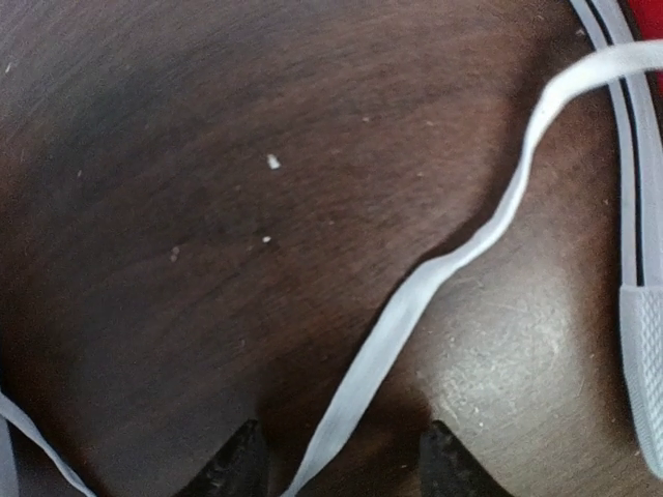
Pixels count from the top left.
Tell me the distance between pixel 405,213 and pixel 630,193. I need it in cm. approx. 8.0 cm
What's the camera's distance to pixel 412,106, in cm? approx. 9.2 cm
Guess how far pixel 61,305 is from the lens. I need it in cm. approx. 9.6 cm
